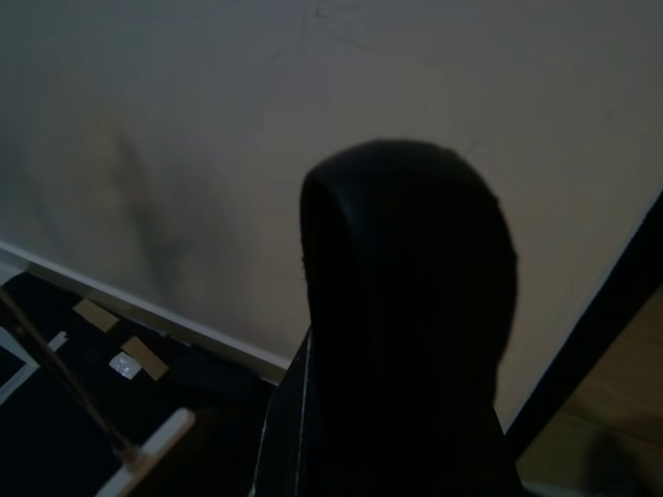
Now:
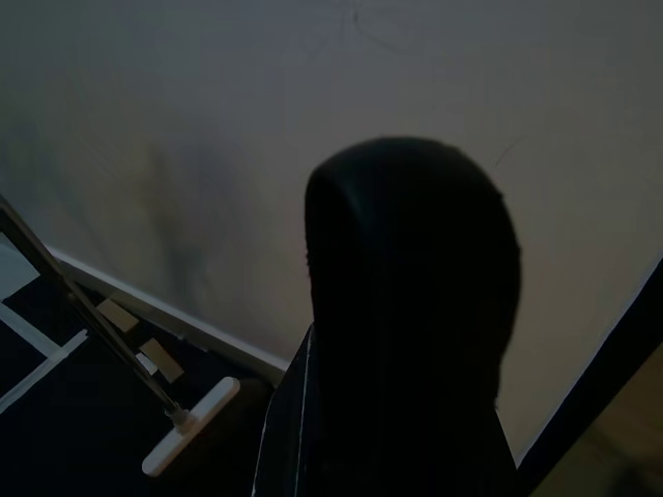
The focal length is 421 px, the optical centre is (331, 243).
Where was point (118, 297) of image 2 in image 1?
[96, 297]
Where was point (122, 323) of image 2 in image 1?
[101, 322]
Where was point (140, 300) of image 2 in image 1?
[119, 299]
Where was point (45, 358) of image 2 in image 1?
[23, 363]
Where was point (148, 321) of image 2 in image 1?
[129, 319]
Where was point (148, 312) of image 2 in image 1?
[129, 310]
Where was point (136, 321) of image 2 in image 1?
[116, 320]
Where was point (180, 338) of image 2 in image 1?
[163, 334]
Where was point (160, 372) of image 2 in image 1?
[143, 370]
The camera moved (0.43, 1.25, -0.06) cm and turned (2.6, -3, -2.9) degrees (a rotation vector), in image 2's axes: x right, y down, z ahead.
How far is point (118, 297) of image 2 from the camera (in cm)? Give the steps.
Match in image 1: (96, 297)
Lens distortion: small
Corrected for the turn = (96, 297) rotated by (-2.6, 3, 2.9) degrees = (120, 304)
Parallax in y = 304 - 297 = 7 px, too small to triangulate
Depth by eye ≈ 84.4 cm
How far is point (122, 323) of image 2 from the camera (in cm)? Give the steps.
Match in image 1: (101, 322)
Lens distortion: small
Corrected for the turn = (101, 322) rotated by (-2.6, 3, 2.9) degrees = (123, 329)
Parallax in y = 329 - 323 = 6 px, too small to triangulate
Depth by eye ≈ 83.3 cm
